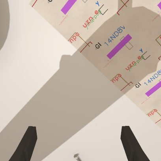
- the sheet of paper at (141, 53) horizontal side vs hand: right
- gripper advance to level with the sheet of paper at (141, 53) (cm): 10
